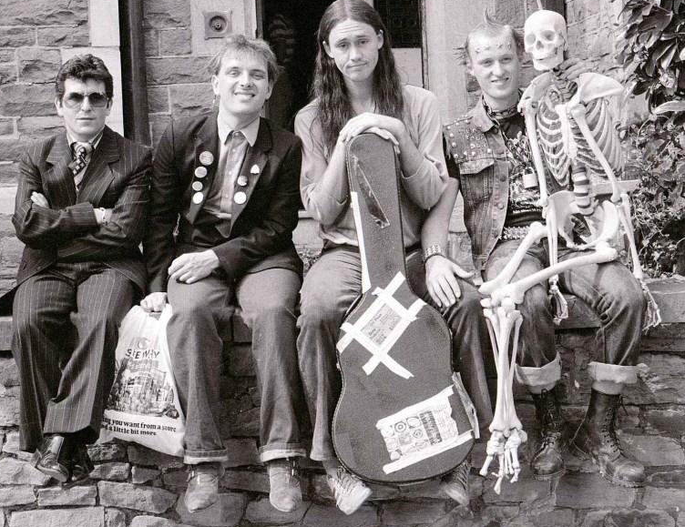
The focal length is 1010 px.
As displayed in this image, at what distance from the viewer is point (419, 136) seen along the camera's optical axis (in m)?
3.65

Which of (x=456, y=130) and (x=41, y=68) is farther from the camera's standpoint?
(x=41, y=68)

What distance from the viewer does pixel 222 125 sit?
3.70 m

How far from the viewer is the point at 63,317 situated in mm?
3497

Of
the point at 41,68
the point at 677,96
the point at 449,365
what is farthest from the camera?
the point at 41,68

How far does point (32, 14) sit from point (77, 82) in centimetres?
227

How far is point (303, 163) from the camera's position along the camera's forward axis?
3.66 meters

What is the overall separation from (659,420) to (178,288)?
1819mm

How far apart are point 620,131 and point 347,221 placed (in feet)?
6.20

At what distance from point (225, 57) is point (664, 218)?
84.9 inches

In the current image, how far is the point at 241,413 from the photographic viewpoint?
3.67 metres

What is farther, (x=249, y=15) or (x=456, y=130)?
(x=249, y=15)

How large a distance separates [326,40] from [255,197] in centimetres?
63

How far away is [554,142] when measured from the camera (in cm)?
358

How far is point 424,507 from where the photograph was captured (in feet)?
11.9

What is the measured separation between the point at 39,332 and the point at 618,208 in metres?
2.02

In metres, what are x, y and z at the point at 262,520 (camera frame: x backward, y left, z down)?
(-3.64, 0.29, 0.92)

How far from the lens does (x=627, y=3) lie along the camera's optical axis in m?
4.11

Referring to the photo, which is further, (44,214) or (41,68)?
(41,68)

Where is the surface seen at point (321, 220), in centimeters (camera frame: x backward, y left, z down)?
(-356, 7, -15)

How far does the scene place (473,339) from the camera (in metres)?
3.36

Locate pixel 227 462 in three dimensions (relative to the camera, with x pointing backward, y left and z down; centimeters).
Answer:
(-364, 41, 71)

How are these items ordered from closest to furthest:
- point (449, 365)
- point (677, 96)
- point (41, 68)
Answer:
point (449, 365) < point (677, 96) < point (41, 68)
